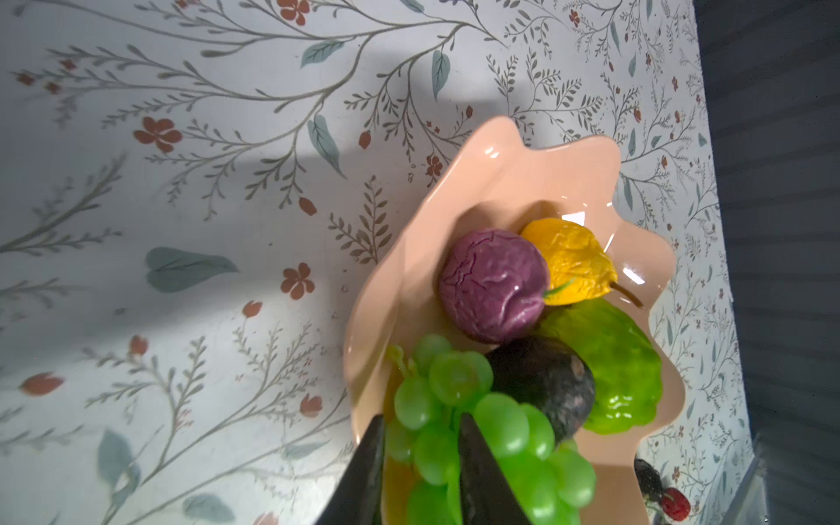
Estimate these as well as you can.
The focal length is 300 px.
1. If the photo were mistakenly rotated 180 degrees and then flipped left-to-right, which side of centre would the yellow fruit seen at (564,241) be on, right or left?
Right
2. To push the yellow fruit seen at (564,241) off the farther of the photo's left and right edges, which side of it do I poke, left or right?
Right
